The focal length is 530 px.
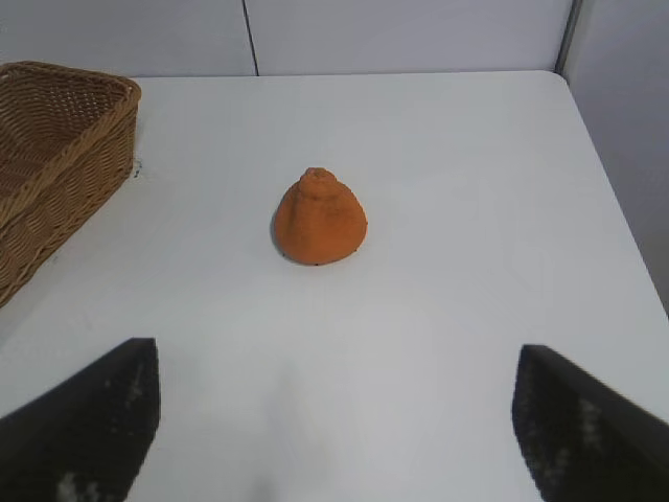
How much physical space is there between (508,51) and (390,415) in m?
0.513

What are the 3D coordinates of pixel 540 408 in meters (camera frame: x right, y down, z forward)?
(0.041, 0.034, 0.109)

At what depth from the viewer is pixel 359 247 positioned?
0.483m

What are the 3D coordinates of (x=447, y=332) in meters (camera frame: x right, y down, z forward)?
(0.084, 0.071, 0.415)

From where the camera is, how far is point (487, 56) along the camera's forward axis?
693 millimetres

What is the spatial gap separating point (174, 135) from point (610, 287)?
478mm

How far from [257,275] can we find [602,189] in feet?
1.123

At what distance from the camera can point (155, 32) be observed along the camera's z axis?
69.1 centimetres

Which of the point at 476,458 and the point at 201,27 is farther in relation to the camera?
the point at 201,27

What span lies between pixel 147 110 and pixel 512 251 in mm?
465

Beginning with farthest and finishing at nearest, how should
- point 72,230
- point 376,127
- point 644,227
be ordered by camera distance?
point 644,227, point 376,127, point 72,230

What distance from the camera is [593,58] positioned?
0.640 m

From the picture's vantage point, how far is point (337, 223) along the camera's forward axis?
46.1cm

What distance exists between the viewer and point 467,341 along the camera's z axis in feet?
1.338

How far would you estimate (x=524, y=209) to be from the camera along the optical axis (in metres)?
0.510

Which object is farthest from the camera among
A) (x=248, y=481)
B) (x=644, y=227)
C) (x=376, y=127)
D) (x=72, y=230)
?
(x=644, y=227)

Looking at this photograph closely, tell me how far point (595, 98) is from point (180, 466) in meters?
0.623

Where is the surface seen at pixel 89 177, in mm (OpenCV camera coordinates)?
(-230, -58, 501)

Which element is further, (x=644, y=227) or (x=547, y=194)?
(x=644, y=227)

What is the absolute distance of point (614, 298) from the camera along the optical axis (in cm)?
43.3

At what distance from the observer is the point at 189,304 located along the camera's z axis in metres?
0.444

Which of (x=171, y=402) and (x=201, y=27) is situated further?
(x=201, y=27)

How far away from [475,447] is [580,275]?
7.22 inches
